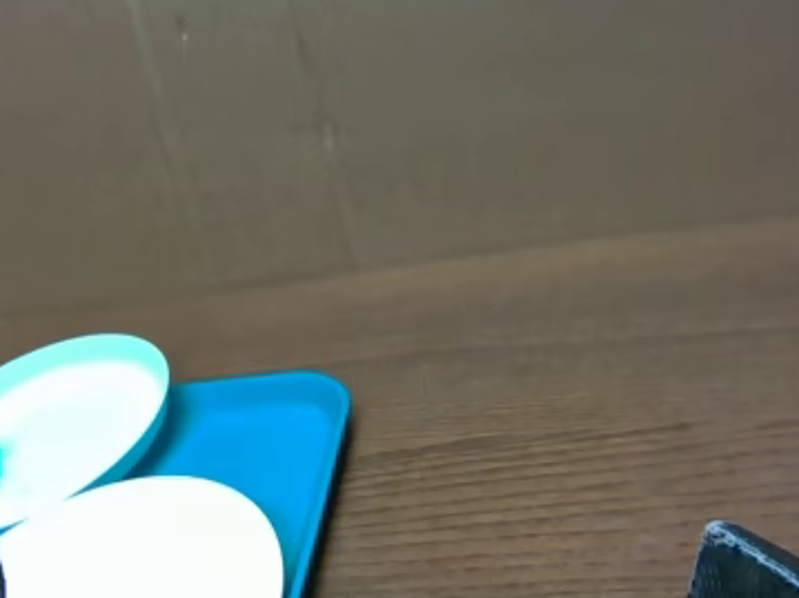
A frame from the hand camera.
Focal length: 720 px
how far is the turquoise tray at 257,427 away from the gripper tips
Use m. No need to be exact. Answer in JSON.
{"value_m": 0.37}
